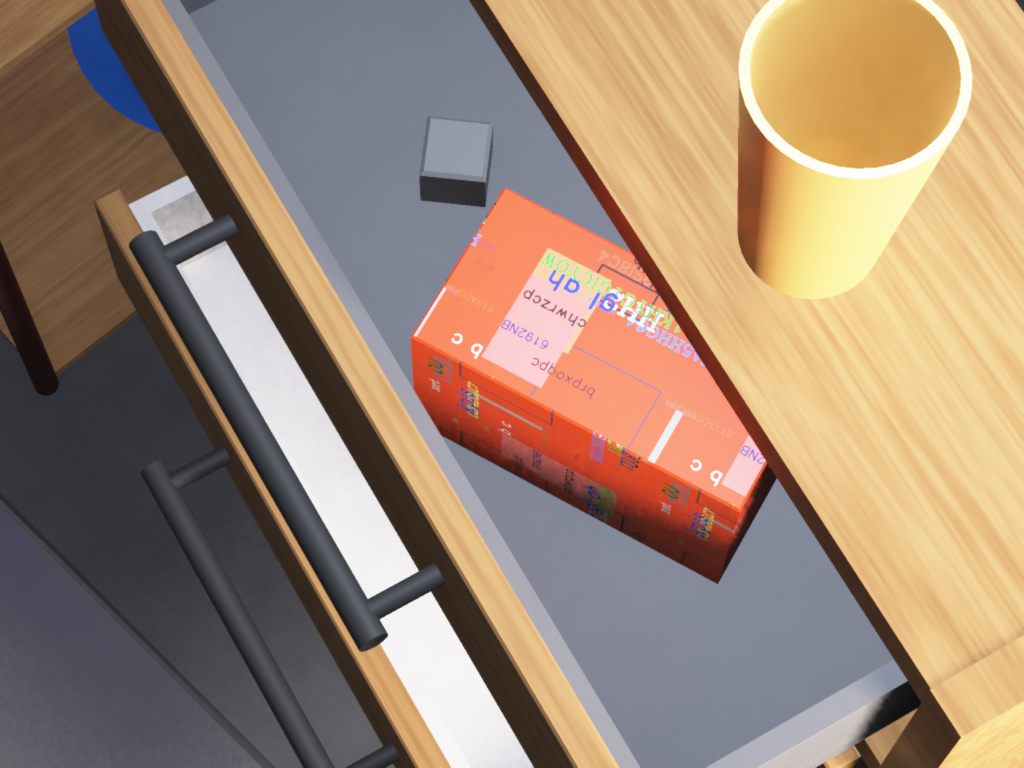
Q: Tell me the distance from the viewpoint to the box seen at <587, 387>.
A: 32.9 in
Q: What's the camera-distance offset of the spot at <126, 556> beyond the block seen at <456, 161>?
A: 16.6 in
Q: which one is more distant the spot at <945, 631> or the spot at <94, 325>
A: the spot at <94, 325>
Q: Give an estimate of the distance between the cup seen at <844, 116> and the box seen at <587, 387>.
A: 4.7 in
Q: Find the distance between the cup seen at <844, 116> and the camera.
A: 31.7 in
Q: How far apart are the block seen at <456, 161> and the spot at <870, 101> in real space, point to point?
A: 7.3 in
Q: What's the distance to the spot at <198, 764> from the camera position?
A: 83.7 in
